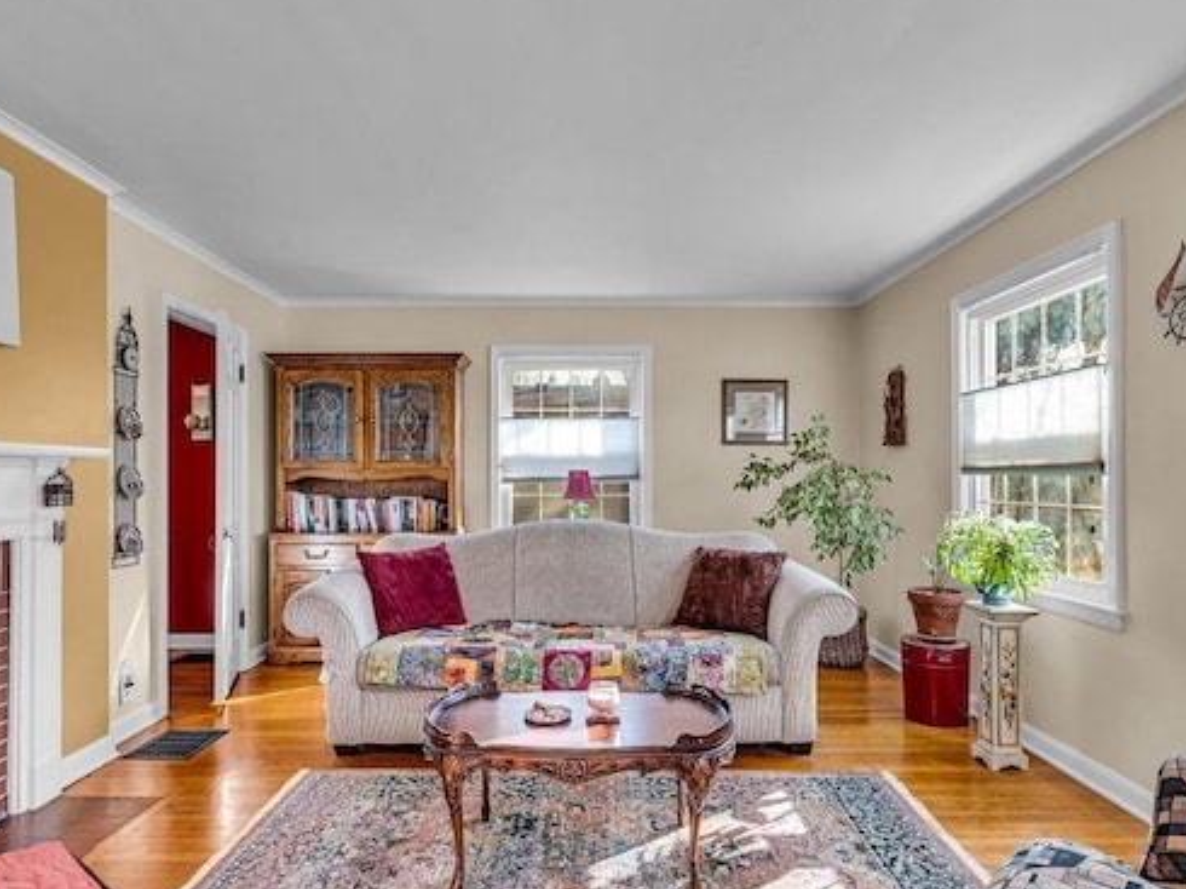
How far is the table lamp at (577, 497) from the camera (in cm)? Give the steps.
Edge pixels: (579, 469), (579, 519)
True size ~ 33.4 cm
Size in the image = 519 - 469 = 50 px
Focal length ~ 730 px
Depth = focal length * true size / size in the image = 730 * 33.4 / 50 = 487.6 cm
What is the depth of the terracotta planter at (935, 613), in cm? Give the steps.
Edge pixels: (907, 600), (965, 600)
True size ~ 28.5 cm
Size in the image = 965 - 907 = 58 px
Depth = focal length * true size / size in the image = 730 * 28.5 / 58 = 358.7 cm
